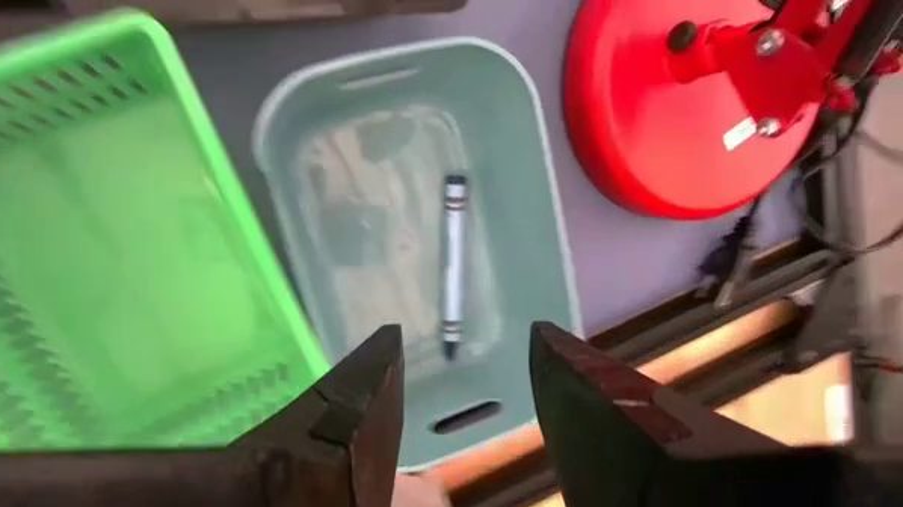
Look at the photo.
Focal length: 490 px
Is the green tray at (73, 227) closer to the image's left edge than to its right edge?
Answer: yes
From the camera's own point of view, is the green tray at (73, 227) toward its left or right?
Answer: left
